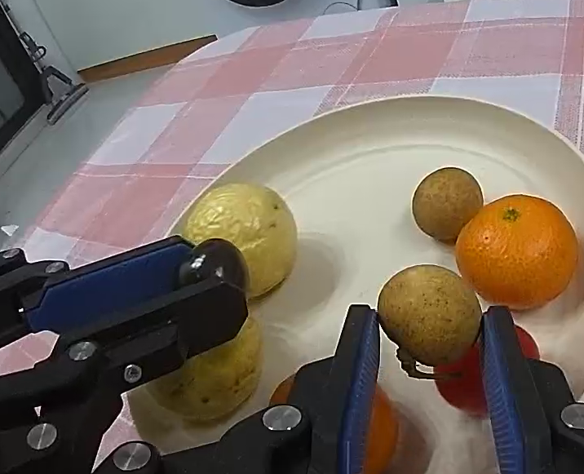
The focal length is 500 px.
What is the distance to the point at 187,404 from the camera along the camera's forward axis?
161 mm

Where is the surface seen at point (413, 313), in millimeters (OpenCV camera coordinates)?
(27, 18, 112)

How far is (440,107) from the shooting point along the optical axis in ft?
0.712

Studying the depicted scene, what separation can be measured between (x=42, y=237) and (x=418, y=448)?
33.6 centimetres

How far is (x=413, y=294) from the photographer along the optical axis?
113 mm

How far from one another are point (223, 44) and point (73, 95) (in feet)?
6.744

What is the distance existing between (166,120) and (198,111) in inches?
1.40

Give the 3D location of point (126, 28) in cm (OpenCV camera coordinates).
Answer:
(-70.8, -79.7, 181.2)

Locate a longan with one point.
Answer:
(431, 312)

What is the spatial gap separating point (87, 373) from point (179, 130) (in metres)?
0.295

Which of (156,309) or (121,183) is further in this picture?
(121,183)

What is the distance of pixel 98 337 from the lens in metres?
0.119

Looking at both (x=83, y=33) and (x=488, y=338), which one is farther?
(x=83, y=33)

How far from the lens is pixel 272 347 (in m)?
0.197

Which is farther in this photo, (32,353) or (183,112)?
(183,112)

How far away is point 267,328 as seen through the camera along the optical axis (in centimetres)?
20.5

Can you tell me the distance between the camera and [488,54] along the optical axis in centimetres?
27.2

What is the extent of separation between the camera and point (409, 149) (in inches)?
9.04
